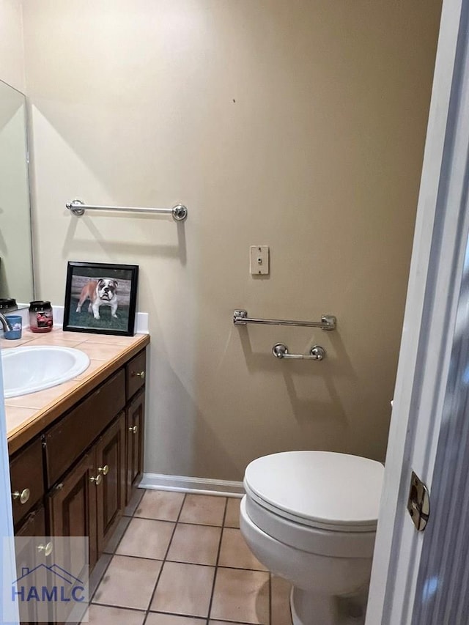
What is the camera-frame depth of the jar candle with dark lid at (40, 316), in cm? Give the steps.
Opposite edges: (40, 300), (40, 333)
True size parallel to the image plane ≈ 14.2 cm
Size in the image = 333 − 300 = 33 px
Focal length ≈ 400 px
Distance = focal length × true size / size in the image = 400 × 14.2 / 33 = 172.1 cm
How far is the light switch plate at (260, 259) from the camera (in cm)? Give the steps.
Opposite edges: (259, 245), (259, 276)
True size parallel to the image plane ≈ 13.5 cm
Size in the image = 276 − 245 = 31 px
Distance = focal length × true size / size in the image = 400 × 13.5 / 31 = 174.2 cm
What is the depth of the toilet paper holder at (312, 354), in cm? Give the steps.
Opposite edges: (271, 351), (325, 353)
True size parallel to the image plane ≈ 23.9 cm
Size in the image = √((325 − 271)² + (353 − 351)²) = 54 px
Distance = focal length × true size / size in the image = 400 × 23.9 / 54 = 177.0 cm
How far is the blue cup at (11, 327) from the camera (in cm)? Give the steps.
Opposite edges: (11, 314), (11, 340)
True size parallel to the image plane ≈ 10.0 cm
Size in the image = 340 − 314 = 26 px
Distance = focal length × true size / size in the image = 400 × 10.0 / 26 = 153.8 cm
